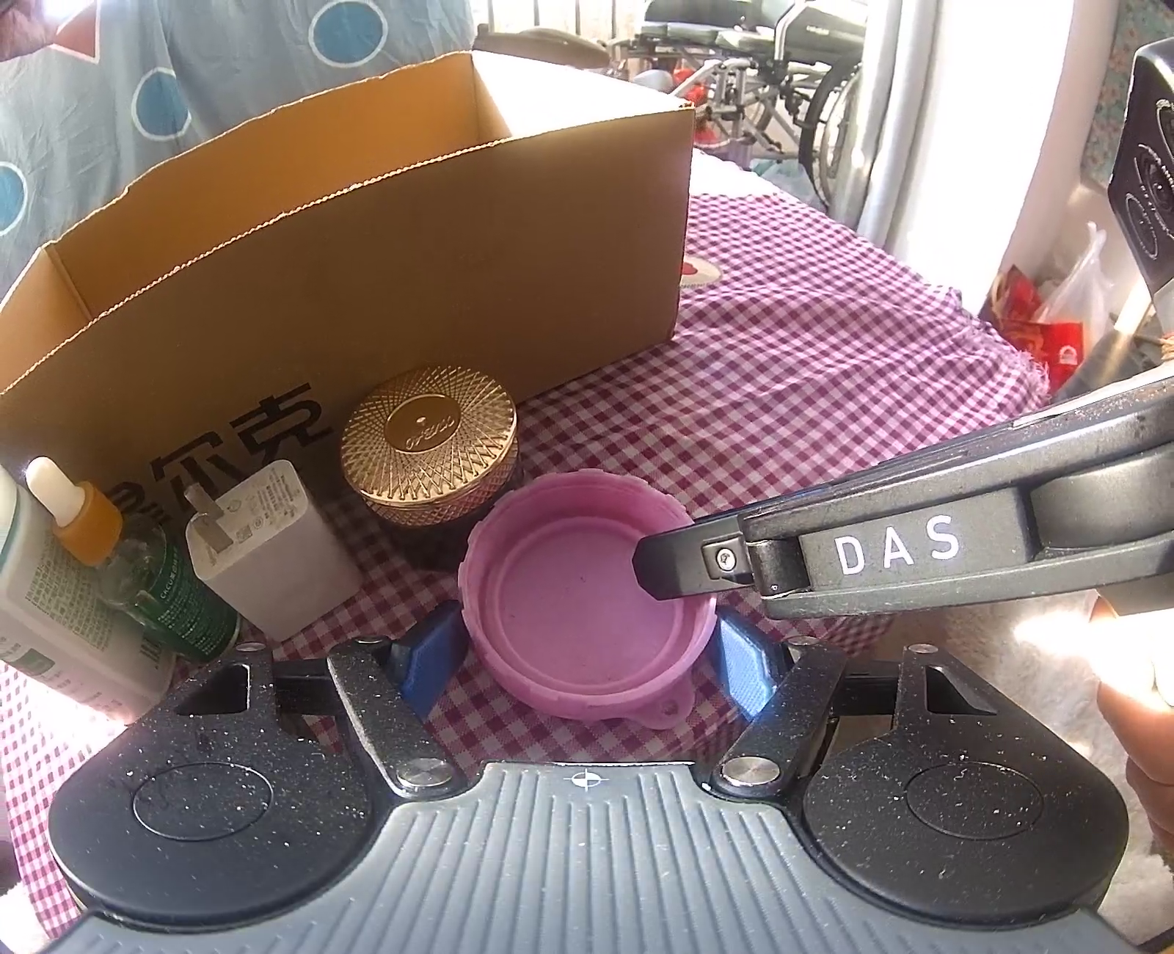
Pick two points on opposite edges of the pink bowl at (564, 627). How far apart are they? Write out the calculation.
Real span ≈ 6.5 cm
Opposite edges: (459, 569), (715, 620)
Apparent span = √((715 - 459)² + (620 - 569)²) = 261 px
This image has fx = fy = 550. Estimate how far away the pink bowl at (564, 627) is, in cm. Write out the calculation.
Distance from the camera = focal length · real span / apparent span = 550 · 6.5 / 261 = 13.7 cm
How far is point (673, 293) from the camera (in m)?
0.22
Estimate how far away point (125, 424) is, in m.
0.12
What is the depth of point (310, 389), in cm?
15.6
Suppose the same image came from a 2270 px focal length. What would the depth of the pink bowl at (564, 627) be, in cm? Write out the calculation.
Distance from the camera = focal length · real span / apparent span = 2270 · 6.5 / 261 = 56.5 cm
